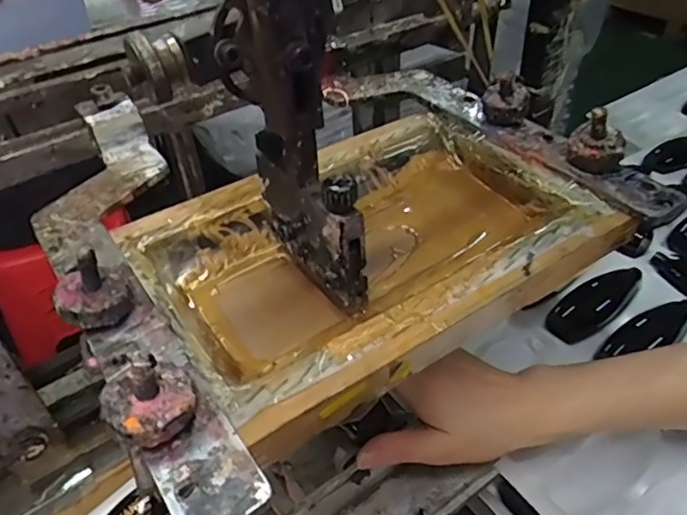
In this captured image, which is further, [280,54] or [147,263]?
[147,263]

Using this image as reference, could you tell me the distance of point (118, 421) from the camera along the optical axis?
0.204m

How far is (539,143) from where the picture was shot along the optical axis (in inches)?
14.00

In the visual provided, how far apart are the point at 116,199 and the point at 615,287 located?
1.426ft

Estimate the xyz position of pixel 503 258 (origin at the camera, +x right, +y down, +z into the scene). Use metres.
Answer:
(0.081, 0.001, 0.288)

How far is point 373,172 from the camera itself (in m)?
0.369

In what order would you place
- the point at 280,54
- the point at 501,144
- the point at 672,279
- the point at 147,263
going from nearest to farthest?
the point at 280,54
the point at 147,263
the point at 501,144
the point at 672,279

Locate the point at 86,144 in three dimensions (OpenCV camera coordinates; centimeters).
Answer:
(-15.8, -6.9, 35.9)

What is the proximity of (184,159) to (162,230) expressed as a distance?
0.137m

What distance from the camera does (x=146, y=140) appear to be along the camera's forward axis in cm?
37.1

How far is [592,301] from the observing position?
1.762 feet

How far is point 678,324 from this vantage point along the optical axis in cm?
48.7

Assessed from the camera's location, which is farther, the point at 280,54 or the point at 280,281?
the point at 280,281

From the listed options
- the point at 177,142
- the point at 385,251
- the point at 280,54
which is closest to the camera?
the point at 280,54

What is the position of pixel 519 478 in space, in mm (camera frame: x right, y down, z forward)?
(119, 149, 386)

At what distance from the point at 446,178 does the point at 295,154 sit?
15.2 centimetres

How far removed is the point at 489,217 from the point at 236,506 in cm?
23.0

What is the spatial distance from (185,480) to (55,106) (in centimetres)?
28.1

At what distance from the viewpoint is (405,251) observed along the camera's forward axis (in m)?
0.330

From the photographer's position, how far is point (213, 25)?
23.0 cm

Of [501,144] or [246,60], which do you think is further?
[501,144]

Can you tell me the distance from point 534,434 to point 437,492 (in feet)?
0.235

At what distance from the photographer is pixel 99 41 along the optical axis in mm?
411
